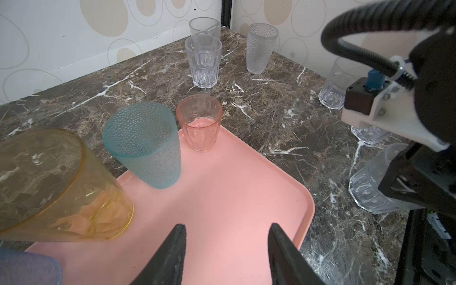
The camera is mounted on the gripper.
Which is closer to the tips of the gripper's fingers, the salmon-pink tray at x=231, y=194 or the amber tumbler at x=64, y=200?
amber tumbler
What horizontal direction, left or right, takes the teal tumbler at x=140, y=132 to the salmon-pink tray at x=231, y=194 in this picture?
right
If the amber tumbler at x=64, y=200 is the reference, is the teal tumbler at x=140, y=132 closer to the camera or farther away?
farther
